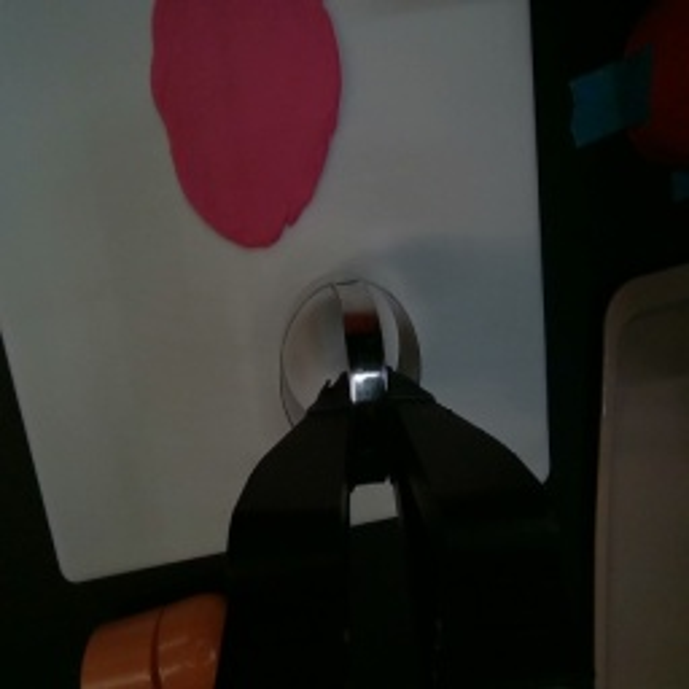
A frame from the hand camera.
The distance between the lens and the pink dough at x=248, y=122 is 205 millimetres.
The distance from the camera to the surface at x=20, y=235 is 211 millimetres.
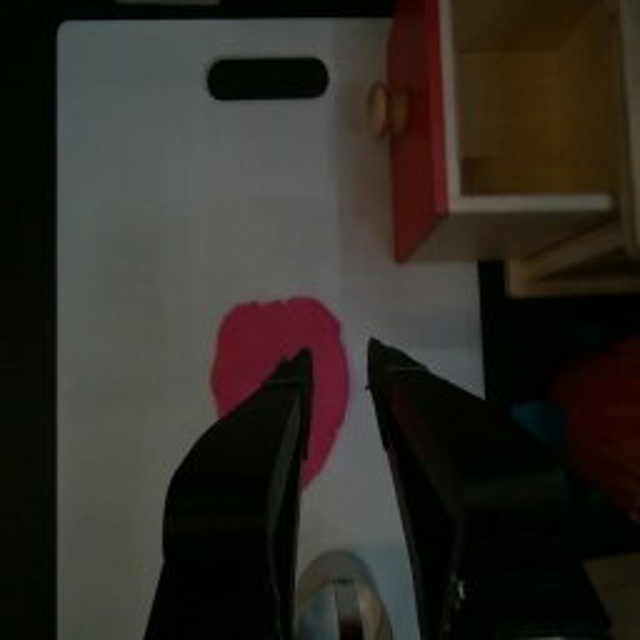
The distance between the lens and the pink dough at x=253, y=356 is 284 millimetres.
The distance from the camera to the white cutting board at x=126, y=276 is 284 millimetres.
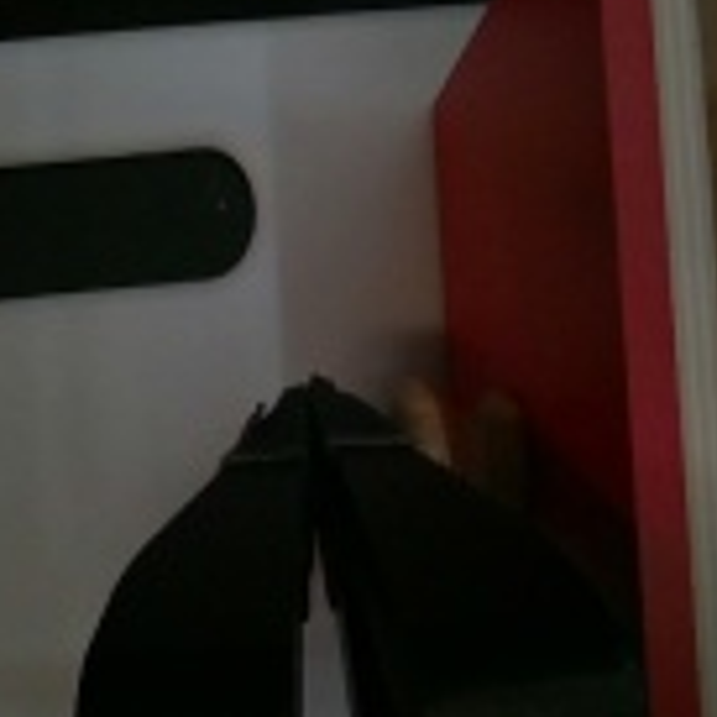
The distance between the lens and the surface at x=573, y=7 is 135 millimetres.
The distance from the camera to the surface at x=306, y=7 is 229 millimetres.
